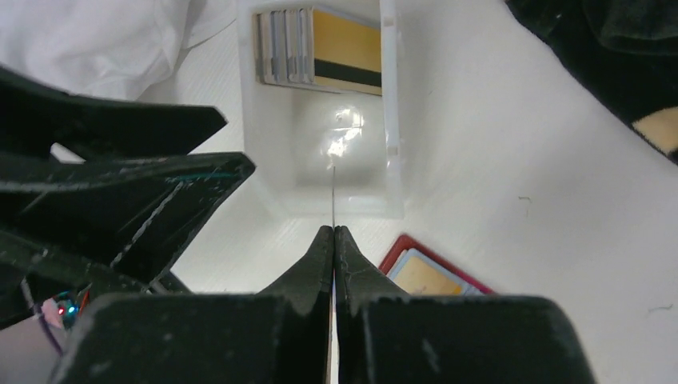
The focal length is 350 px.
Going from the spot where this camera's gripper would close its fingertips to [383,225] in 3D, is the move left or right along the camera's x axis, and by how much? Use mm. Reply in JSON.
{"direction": "right", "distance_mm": 45}

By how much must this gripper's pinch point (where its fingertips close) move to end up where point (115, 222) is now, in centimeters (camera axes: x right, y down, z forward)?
(-9.6, -0.4, 0.2)

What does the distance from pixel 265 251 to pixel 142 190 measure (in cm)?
22.1

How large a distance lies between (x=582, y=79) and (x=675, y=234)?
5.58 inches

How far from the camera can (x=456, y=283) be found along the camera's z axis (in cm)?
30.7

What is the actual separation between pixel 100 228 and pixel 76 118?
0.242 ft

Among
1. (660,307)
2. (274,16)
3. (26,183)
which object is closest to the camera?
(26,183)

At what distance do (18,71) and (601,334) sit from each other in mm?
597

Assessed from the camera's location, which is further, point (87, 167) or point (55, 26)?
point (55, 26)

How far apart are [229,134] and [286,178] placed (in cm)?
7.8

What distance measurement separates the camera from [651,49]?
24.7 centimetres

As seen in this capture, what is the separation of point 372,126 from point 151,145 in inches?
7.37

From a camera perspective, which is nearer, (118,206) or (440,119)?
(118,206)

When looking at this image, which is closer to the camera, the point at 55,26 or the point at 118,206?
the point at 118,206

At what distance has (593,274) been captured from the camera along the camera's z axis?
0.287 m

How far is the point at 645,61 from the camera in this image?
252 mm

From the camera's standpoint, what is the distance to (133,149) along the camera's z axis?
20.4 centimetres

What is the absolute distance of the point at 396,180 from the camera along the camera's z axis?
0.264 m

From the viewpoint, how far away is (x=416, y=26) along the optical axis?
0.993 feet

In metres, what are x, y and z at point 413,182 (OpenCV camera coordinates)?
(0.070, -0.010, 0.318)

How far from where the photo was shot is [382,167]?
1.059 feet

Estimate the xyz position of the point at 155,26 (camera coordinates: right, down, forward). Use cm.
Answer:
(-17.8, -16.4, 33.6)

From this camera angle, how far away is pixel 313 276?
0.294 feet

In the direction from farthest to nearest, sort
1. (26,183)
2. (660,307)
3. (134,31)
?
(134,31), (660,307), (26,183)

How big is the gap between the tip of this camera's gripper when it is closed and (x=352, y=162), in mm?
186

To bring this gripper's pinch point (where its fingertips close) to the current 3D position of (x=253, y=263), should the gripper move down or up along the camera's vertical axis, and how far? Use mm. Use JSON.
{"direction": "down", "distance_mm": 58}

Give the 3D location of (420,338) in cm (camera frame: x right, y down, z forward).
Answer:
(0.8, 1.3, 3.2)
